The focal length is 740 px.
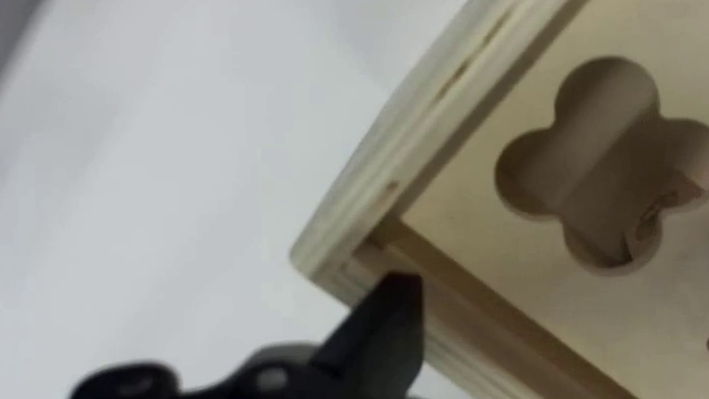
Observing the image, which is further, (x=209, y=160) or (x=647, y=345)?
(x=209, y=160)

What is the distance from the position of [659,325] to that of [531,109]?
58 mm

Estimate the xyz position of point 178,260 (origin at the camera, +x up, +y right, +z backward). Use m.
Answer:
(-0.025, -0.071, -0.317)

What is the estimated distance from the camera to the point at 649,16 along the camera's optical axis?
0.134m

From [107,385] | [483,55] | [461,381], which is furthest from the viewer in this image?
[461,381]

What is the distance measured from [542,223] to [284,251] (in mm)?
167

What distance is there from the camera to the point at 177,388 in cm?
11.0

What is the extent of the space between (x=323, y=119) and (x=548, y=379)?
154mm

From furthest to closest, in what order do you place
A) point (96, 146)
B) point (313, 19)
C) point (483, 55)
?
point (96, 146) → point (313, 19) → point (483, 55)

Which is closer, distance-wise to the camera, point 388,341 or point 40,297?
point 388,341

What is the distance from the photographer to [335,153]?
288mm

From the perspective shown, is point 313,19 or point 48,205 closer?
point 313,19

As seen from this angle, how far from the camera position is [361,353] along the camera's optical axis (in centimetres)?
11.8

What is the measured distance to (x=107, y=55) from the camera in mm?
291

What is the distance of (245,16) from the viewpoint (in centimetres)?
27.6

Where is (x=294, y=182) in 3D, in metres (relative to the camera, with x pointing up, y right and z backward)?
(0.007, -0.023, -0.296)

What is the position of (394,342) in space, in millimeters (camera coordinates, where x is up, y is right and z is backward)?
(-25, 7, -130)

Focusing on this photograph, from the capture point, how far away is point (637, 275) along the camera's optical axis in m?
0.155

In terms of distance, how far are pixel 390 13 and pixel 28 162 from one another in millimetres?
157

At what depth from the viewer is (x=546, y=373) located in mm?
158

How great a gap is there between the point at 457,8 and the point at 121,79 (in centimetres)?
13.0

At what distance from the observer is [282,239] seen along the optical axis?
1.001 ft

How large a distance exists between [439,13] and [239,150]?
0.094 m
